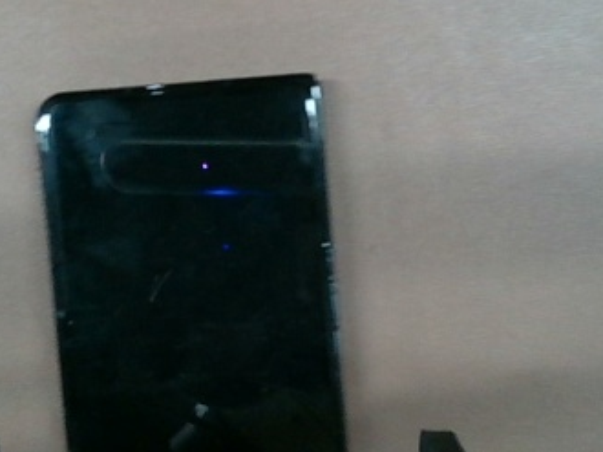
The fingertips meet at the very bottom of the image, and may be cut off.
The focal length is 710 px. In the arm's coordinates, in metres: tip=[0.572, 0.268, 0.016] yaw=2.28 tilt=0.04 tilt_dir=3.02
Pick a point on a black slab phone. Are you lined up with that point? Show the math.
Black slab phone: pixel (194, 357)
Where the gripper would land: (215, 419)
Gap right in the image ≈ -0.006 m
Gap up in the image ≈ 0.017 m
Image right, in the arm's axes = (cos(yaw), sin(yaw)) = (cos(2.28), sin(2.28)) = (-0.651, 0.759)
Image up, in the arm's axes = (-sin(yaw), cos(yaw)) = (-0.759, -0.651)
Move = gap right × image right + gap up × image up = -0.006 × (-0.651, 0.759) + 0.017 × (-0.759, -0.651) = (-0.009, -0.016) m
Goal = tip + move = (0.572, 0.268) + (-0.009, -0.016) = (0.563, 0.252) m
Length of the move = √((-0.009)² + (-0.016)²) = 0.018 m
Lined up (within 0.02 m)? 0.018 < 0.02, so yes
